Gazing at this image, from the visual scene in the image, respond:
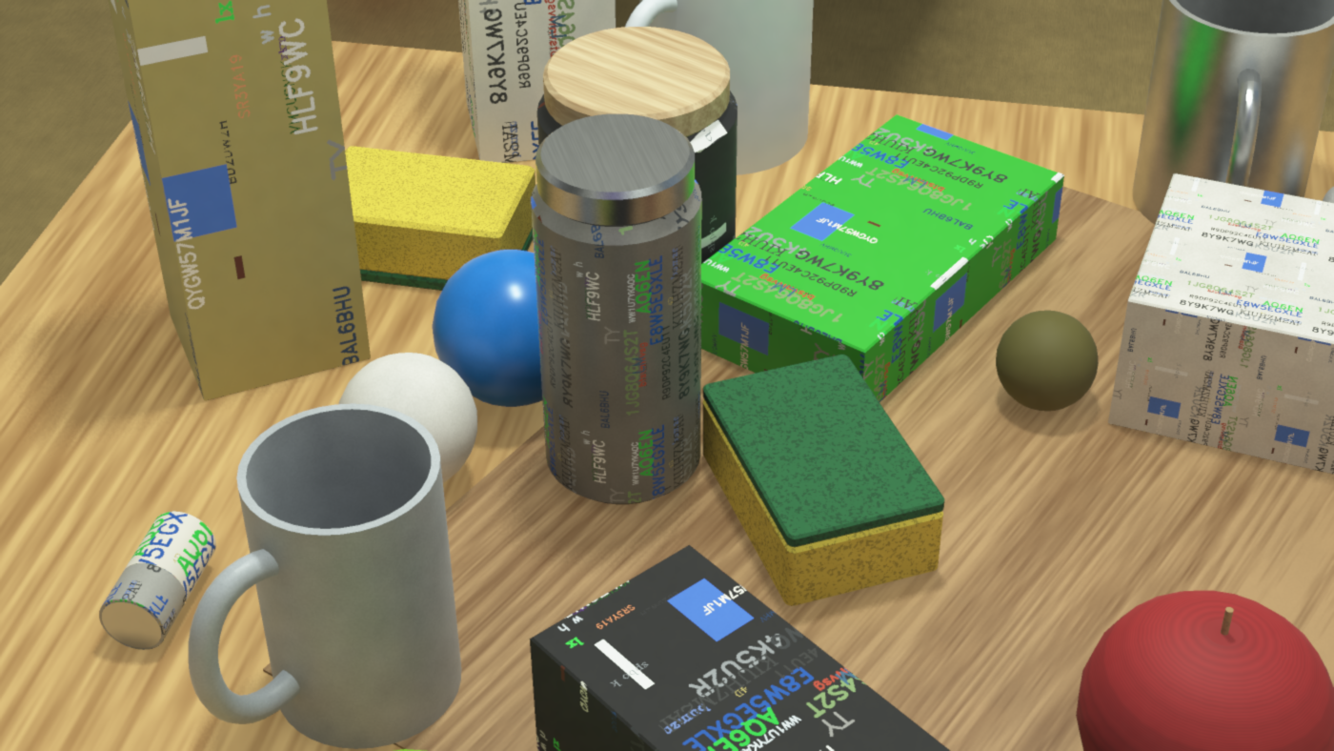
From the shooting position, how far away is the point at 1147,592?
2.544ft

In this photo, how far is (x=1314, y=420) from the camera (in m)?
0.816

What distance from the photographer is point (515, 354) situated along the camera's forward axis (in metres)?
0.826

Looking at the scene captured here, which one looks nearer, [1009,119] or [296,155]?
[296,155]

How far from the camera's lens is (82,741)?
0.722m

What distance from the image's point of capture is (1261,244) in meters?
0.846

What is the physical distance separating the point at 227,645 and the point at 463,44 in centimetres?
39.6

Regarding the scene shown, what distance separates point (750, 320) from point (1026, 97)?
1594 mm

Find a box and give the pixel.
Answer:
(879, 255)

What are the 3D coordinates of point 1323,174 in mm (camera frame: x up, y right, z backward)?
(101, 329, -1012)

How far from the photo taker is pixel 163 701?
736mm

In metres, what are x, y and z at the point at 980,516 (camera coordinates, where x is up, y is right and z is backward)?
(-0.056, 0.126, -0.811)

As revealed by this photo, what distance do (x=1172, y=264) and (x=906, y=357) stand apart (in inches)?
4.66

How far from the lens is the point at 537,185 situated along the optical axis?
2.451ft

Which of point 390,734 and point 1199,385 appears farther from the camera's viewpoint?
point 1199,385

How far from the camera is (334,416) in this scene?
27.79 inches

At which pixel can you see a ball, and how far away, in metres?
(1046, 360), 0.835 metres

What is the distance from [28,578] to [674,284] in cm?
27.9

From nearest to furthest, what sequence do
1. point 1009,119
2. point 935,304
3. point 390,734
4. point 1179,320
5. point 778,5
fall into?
point 390,734
point 1179,320
point 935,304
point 778,5
point 1009,119
